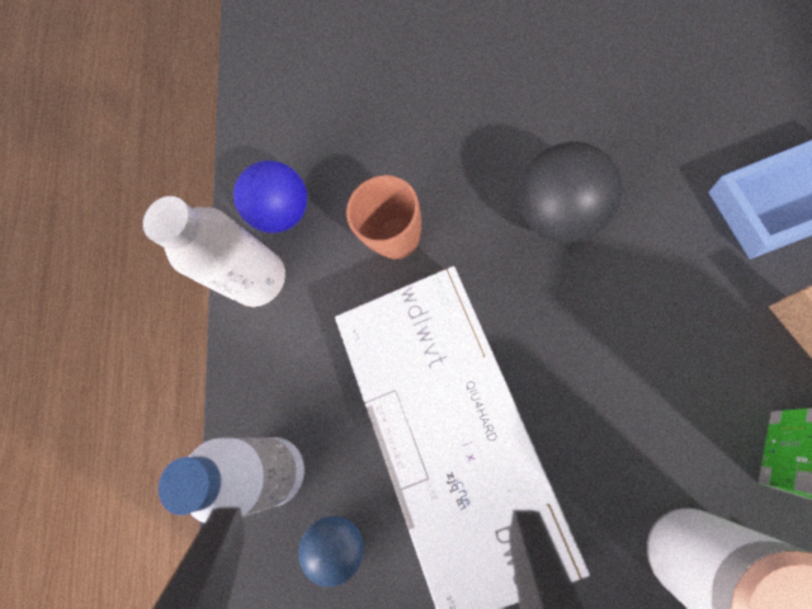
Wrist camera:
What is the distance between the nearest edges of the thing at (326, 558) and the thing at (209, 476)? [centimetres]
3

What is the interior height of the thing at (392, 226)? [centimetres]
5

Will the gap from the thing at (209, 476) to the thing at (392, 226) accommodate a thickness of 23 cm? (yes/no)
No

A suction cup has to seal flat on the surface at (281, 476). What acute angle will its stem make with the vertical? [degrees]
90

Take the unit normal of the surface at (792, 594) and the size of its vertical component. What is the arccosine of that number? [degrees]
0

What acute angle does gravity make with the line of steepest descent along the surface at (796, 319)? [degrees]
0

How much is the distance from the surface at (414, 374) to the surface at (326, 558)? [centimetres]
13

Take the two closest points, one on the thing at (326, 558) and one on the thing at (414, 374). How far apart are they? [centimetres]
4

